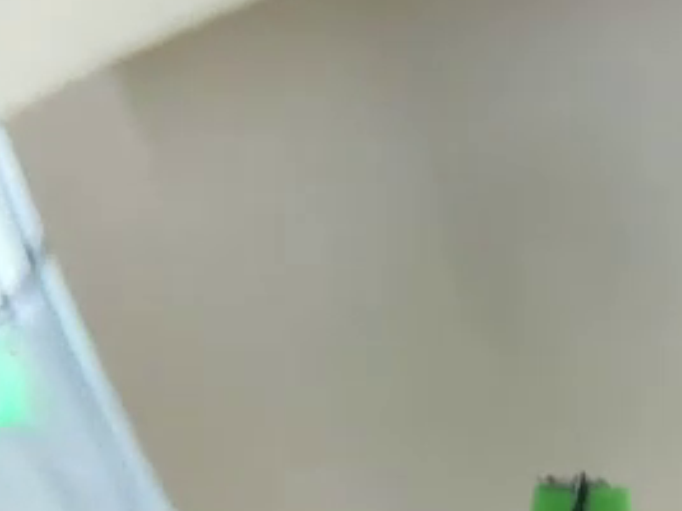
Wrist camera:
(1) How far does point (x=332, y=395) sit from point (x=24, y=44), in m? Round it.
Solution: About 0.21 m
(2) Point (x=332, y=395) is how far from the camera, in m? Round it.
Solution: About 0.38 m
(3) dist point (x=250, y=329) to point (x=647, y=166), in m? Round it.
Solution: About 0.17 m
